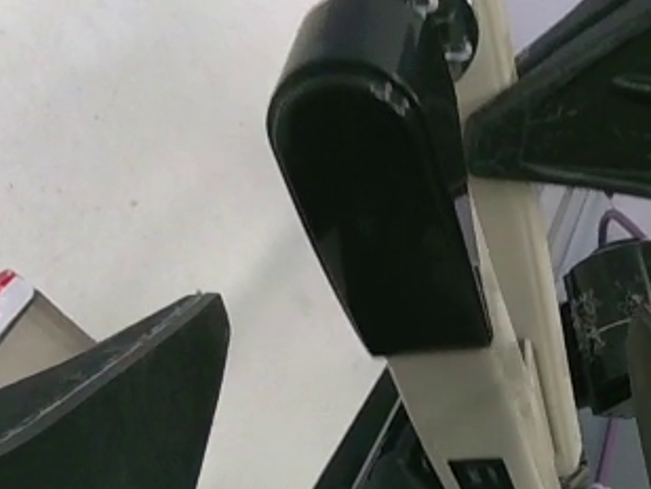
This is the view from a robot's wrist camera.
The front-to-back separation from the point at (546, 401) back to the point at (91, 36) is 19.3 cm.
The front-to-back separation from the point at (603, 133) back to the point at (569, 203) is 49.4 cm.
The front-to-back separation from the point at (487, 17) back to the point at (304, 479) is 21.2 cm.
